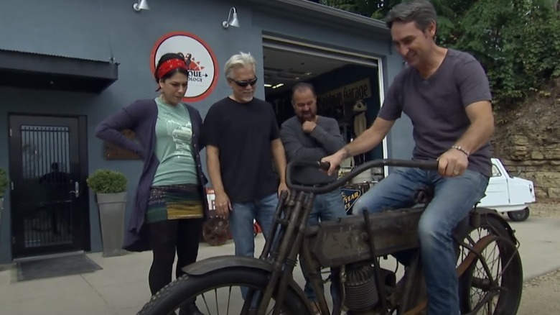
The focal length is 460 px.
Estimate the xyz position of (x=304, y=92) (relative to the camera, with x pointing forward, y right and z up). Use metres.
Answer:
(3.54, 0.19, 0.50)

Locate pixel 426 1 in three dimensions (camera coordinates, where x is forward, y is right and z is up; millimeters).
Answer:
(2484, 787, 834)

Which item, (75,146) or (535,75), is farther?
(535,75)

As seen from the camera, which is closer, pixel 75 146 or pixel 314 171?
pixel 314 171

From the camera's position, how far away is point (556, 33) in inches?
523

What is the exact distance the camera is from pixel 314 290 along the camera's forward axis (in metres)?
2.18

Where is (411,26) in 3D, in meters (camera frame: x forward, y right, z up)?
(2.42, 0.69, 0.68)

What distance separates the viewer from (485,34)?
1377 cm

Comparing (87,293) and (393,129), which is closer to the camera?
(87,293)

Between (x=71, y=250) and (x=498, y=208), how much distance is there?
25.0 ft

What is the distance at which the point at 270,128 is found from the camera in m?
3.29

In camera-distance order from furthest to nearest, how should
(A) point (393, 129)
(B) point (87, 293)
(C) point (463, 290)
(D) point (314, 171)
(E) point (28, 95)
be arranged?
(A) point (393, 129) → (E) point (28, 95) → (B) point (87, 293) → (D) point (314, 171) → (C) point (463, 290)

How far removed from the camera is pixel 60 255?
652 cm

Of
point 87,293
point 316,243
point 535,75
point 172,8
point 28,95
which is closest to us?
point 316,243

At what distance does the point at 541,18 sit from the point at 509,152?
161 inches

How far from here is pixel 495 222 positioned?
10.0ft

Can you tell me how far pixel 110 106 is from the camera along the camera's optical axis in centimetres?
695

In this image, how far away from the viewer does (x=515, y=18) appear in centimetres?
1377

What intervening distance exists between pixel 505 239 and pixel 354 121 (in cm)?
1019

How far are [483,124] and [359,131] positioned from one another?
10.8 metres

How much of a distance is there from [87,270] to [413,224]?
4352 mm

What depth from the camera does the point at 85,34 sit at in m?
6.75

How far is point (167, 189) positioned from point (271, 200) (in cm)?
76
